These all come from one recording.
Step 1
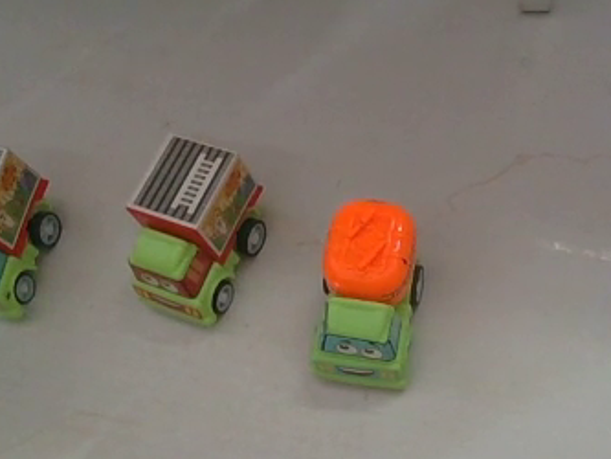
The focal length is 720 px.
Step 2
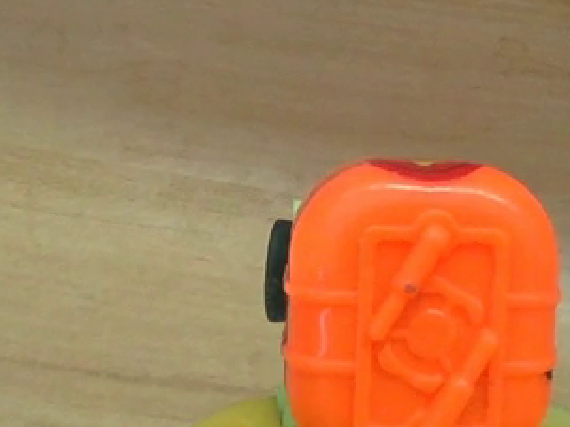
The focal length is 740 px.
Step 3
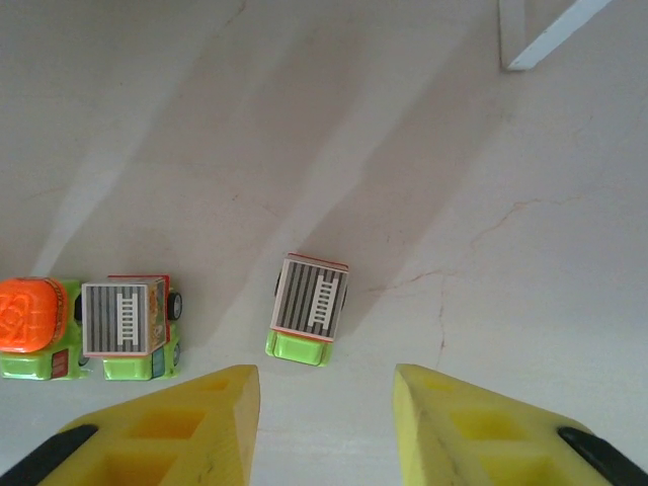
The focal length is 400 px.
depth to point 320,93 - 19.1 cm
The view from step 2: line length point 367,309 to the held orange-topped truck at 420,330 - 0.5 cm
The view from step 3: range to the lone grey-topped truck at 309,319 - 15.5 cm
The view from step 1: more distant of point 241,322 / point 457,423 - Point 241,322
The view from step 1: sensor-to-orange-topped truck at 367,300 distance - 20.2 cm
